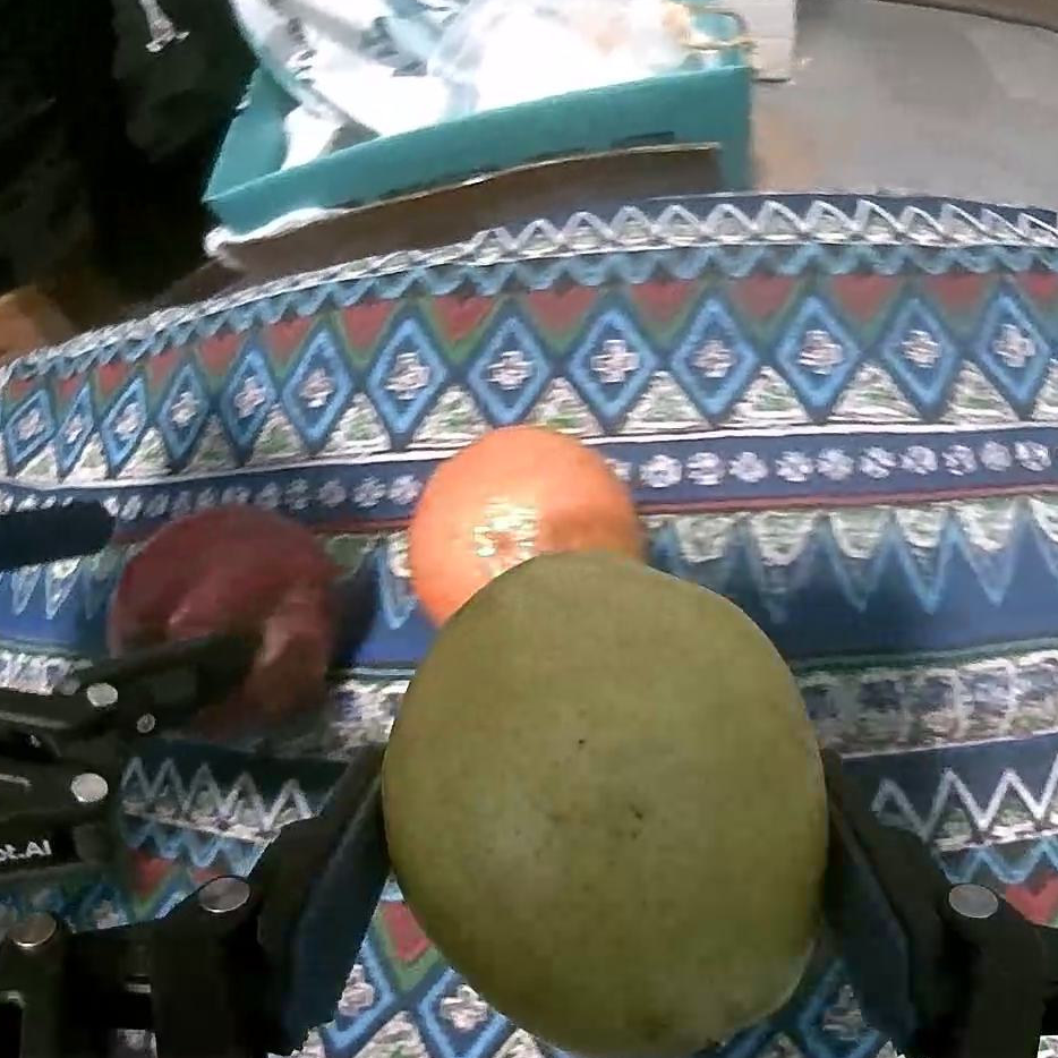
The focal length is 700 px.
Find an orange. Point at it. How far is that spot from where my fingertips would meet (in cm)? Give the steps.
Where the fingertips would meet: at (602, 776), depth: about 12.9 cm
Orange: at (527, 492), depth: about 16.8 cm
Forward = object depth - fingertip depth = 16.8 - 12.9 = 3.9 cm
Right of the fingertips: about -1.8 cm
Down from the fingertips: about -5.9 cm
Distance = sqrt(forward^2 + right^2 + down^2) = sqrt(3.9^2 + (-1.8)^2 + (-5.9)^2) = 7.3 cm
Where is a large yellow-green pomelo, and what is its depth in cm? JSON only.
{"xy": [603, 778], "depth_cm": 8.5}
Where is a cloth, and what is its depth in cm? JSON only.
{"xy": [987, 461], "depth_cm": 20.1}
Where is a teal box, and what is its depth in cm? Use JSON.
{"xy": [704, 103], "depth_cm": 33.5}
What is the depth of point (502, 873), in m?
0.085
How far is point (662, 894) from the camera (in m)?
0.082
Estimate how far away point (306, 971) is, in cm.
7.0
